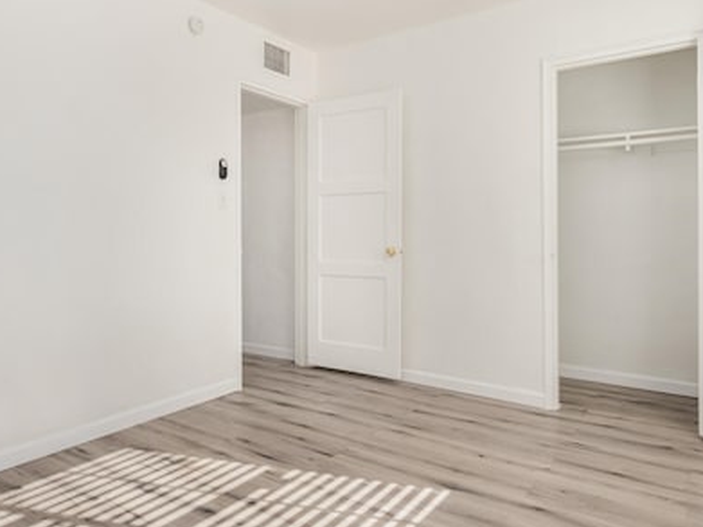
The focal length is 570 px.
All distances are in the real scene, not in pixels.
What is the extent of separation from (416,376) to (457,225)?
3.57ft

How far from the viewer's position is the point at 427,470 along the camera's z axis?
2.63 meters

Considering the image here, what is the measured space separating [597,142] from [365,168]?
1.60 metres

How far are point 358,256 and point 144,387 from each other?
5.86 feet

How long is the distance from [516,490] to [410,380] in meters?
1.68

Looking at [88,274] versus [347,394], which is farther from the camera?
[347,394]

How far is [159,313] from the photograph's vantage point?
3200mm

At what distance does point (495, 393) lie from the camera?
149 inches

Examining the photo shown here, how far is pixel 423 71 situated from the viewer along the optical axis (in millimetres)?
3979

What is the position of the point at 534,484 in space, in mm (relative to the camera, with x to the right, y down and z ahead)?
(746, 911, 2527)

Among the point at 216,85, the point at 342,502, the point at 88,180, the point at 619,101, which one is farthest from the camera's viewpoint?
the point at 619,101

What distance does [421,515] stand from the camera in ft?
7.28

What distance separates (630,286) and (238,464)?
9.72 feet

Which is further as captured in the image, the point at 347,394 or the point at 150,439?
the point at 347,394

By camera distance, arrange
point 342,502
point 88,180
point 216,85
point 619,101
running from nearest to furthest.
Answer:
point 342,502
point 88,180
point 216,85
point 619,101

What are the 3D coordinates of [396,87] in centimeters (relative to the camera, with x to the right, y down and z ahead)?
(31, -126, 409)

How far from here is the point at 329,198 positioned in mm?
4331

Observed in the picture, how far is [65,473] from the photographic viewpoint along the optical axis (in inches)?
96.2

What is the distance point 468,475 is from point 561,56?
2.43m

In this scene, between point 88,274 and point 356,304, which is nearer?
point 88,274

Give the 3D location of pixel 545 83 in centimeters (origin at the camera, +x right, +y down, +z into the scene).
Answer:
(115, -108, 354)

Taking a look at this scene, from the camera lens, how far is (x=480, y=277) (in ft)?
12.5

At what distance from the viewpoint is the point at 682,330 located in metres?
4.02
